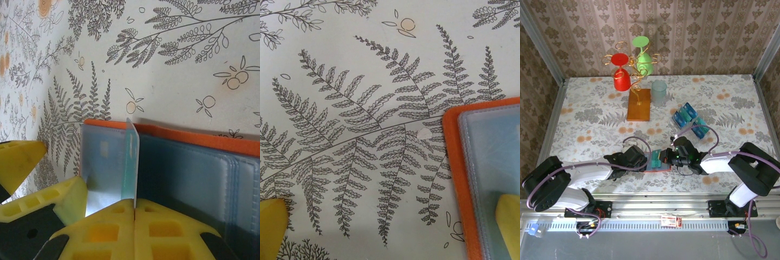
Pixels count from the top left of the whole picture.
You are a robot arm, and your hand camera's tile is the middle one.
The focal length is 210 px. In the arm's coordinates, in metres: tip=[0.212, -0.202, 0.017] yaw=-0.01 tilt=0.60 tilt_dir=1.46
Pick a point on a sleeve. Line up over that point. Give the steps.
Sleeve: pixel (515, 157)
Spot straight below the gripper: (390, 205)
Gap right in the picture ≈ 0.060 m
Gap up in the picture ≈ 0.021 m
Picture right, in the arm's axes = (cos(yaw), sin(yaw)) = (cos(-0.01), sin(-0.01)) = (1.000, -0.010)
Picture up, in the arm's axes = (-sin(yaw), cos(yaw)) = (0.010, 1.000)
Move = gap right · picture right + gap up · picture up = 0.060 · (1.000, -0.010) + 0.021 · (0.010, 1.000) = (0.060, 0.020) m
Goal = tip + move = (0.212, -0.202) + (0.060, 0.020) = (0.272, -0.182) m
Distance to move = √(0.060² + 0.020²) = 0.063 m
Lined up to begin with (within 0.02 m)? 0.063 ≥ 0.02, so no
